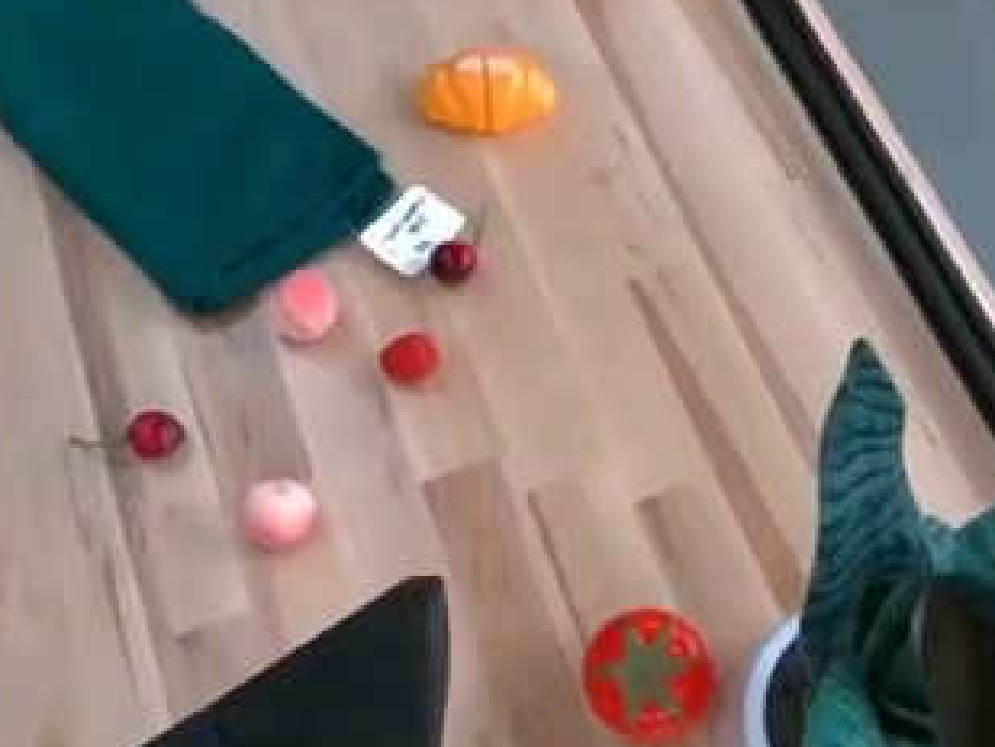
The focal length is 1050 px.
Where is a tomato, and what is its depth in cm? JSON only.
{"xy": [648, 674], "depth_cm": 42.2}
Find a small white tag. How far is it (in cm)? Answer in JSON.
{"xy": [420, 223], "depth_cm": 54.2}
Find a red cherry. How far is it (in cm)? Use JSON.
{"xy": [410, 352], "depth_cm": 50.0}
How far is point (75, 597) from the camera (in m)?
0.459
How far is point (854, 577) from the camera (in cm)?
34.0
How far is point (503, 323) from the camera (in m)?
0.531
